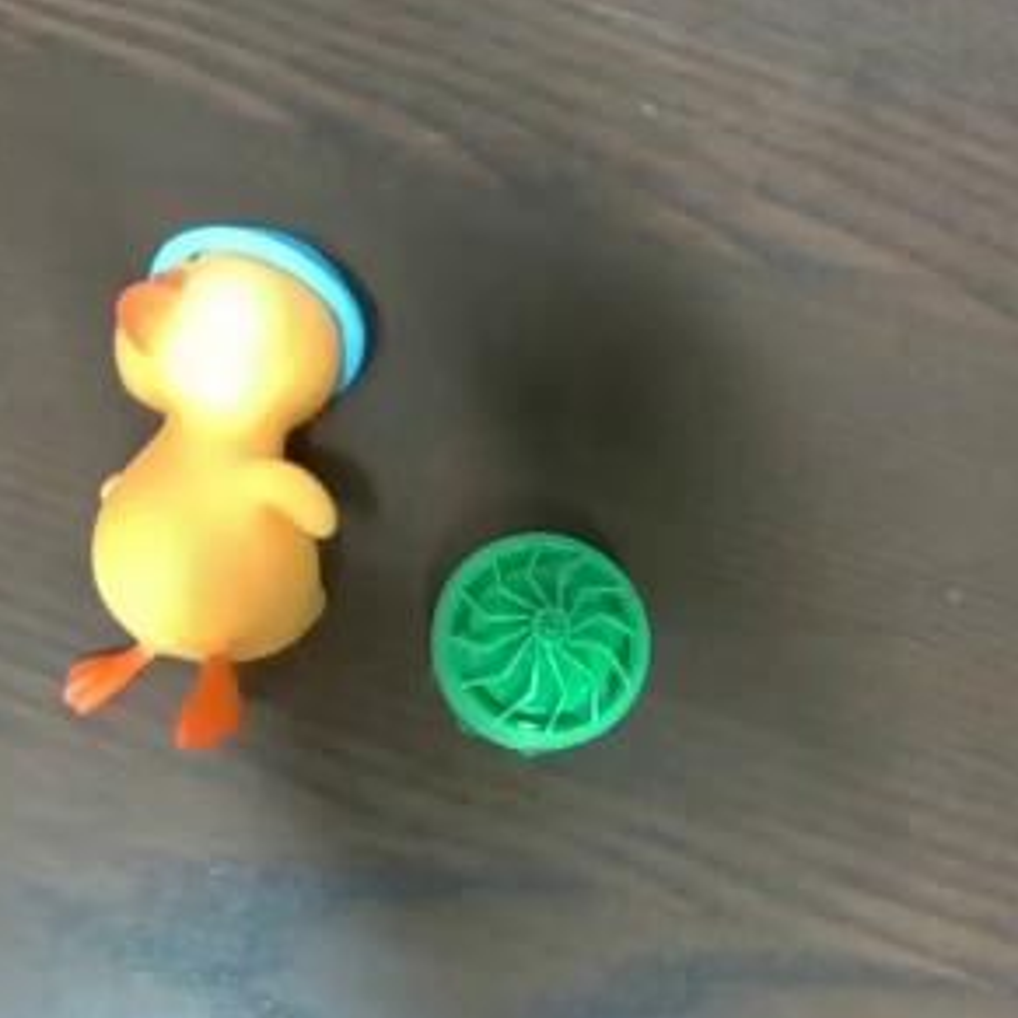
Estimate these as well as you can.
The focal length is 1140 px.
If a zoomed-in crop is centered on the green toy and I want it on the duck instead, which way do I slide the crop, left or right?
A) right
B) left
B) left

Which of the image's two halves, left or right, should you print if you want the duck out of the print?
A) right
B) left
A) right

Which is safer from a crop that removes the top part of the photo, the green toy or the duck?
A) the green toy
B) the duck
A) the green toy

